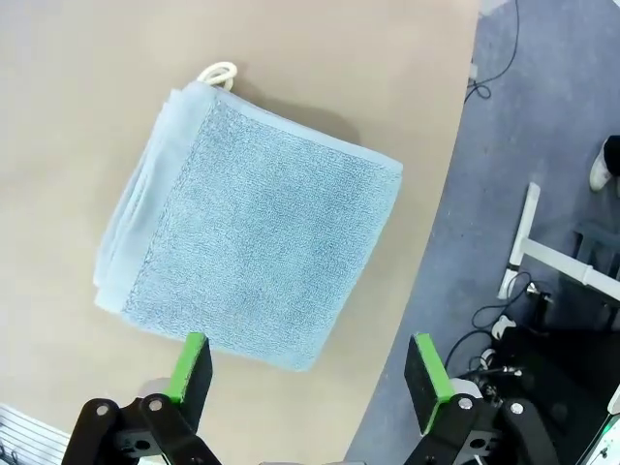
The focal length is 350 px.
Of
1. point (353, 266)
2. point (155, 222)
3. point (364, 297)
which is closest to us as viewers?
point (155, 222)

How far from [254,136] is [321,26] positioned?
0.115m

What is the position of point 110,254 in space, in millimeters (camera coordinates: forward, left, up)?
(209, 134, -9)

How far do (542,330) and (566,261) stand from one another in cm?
46.9

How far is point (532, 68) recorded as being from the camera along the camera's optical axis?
113.0cm

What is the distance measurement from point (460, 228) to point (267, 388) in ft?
3.794

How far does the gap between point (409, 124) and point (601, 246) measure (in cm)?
169.1

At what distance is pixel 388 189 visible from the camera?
0.787 feet

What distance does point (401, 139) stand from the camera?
0.273m

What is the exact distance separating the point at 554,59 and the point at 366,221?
1558 mm

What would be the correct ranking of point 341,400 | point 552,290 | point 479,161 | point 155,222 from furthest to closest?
point 552,290 → point 479,161 → point 341,400 → point 155,222

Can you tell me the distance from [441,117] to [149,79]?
242mm

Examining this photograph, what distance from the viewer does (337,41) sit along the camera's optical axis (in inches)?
9.77

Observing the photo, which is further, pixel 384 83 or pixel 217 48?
pixel 384 83

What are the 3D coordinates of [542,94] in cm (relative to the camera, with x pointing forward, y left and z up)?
(116.2, -97.8, 61.5)

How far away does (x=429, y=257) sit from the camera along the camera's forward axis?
1290mm

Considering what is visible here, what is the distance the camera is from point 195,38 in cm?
23.4

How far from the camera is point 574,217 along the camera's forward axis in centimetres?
131.8

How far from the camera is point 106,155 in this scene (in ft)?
0.811

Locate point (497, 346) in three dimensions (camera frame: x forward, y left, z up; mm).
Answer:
(1351, -820, -468)

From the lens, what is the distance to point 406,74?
0.260m

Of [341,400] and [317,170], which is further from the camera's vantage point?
[341,400]

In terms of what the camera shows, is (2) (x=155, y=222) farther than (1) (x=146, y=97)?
No
